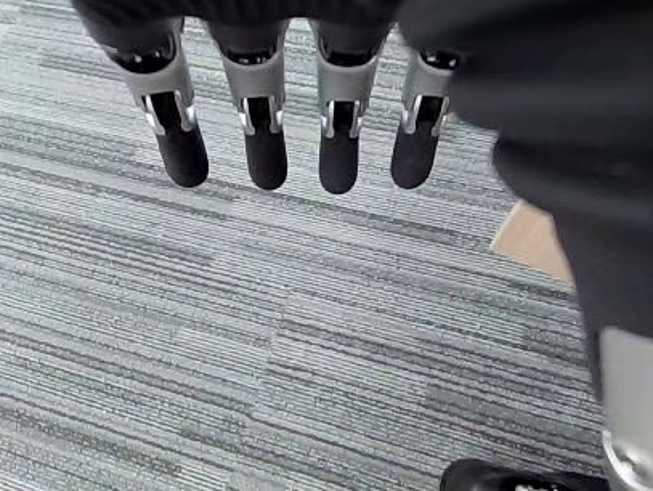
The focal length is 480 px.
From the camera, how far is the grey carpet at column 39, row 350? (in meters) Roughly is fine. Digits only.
0.51
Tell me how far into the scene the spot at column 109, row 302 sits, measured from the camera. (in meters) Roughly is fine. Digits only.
0.52
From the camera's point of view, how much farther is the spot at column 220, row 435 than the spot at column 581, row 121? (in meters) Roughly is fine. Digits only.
0.42
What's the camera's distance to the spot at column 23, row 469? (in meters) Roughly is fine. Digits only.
0.47
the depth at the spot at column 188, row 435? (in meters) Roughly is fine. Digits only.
0.46
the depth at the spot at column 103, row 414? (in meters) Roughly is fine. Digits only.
0.48
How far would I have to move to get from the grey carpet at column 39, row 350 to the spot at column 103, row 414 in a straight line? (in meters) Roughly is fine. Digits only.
0.10
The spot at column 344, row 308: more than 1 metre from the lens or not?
no
